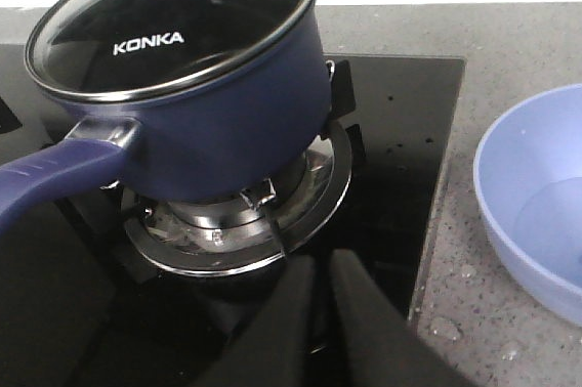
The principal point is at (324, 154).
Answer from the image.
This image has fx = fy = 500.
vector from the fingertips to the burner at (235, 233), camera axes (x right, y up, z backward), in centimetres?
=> -6.1, -2.2, -22.1
